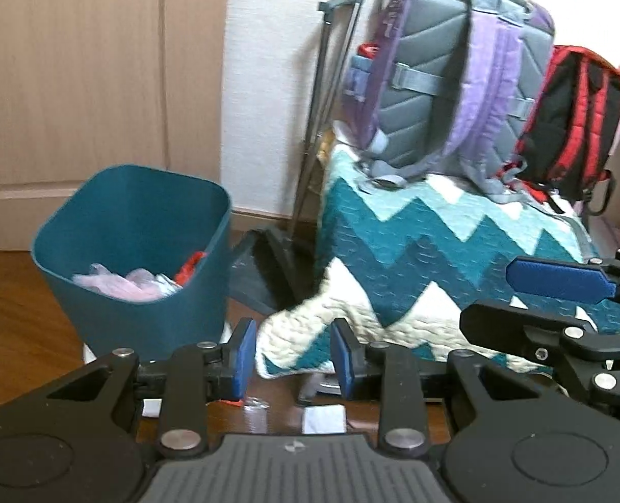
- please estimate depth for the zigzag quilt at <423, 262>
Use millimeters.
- about 564 mm
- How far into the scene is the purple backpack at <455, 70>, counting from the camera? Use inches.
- about 21.7 in
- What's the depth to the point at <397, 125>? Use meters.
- about 0.651 m
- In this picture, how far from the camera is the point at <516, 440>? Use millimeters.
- about 54 mm
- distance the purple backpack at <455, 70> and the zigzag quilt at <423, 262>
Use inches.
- about 12.7 in
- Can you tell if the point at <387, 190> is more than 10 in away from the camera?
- yes
